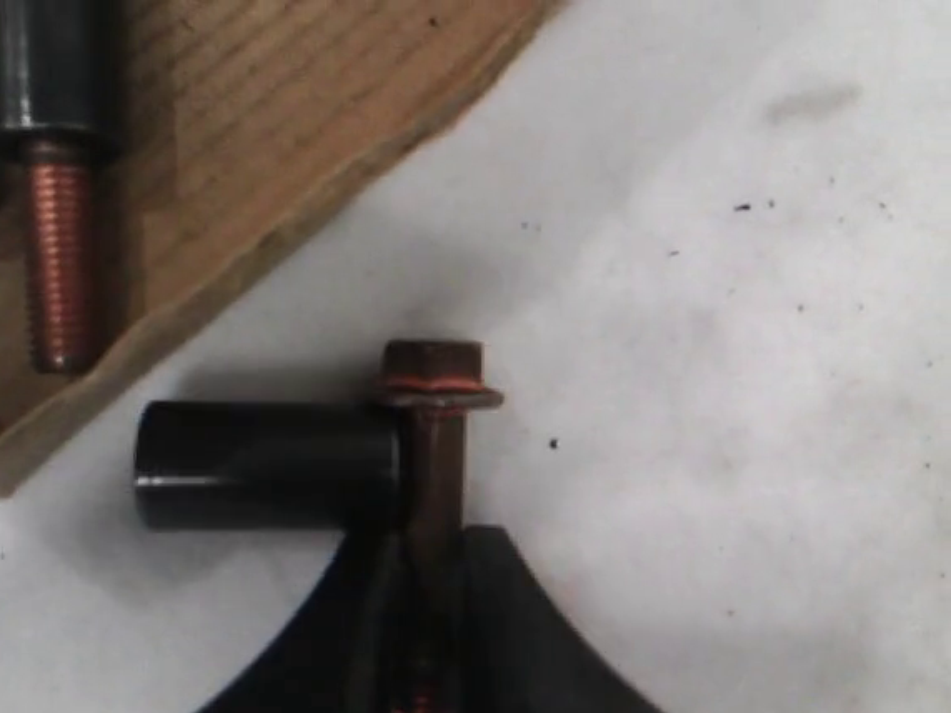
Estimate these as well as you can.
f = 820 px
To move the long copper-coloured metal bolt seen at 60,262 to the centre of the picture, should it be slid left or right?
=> Right
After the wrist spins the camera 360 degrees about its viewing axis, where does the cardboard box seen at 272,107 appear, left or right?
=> Left
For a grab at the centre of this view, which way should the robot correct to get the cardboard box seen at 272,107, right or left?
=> Left
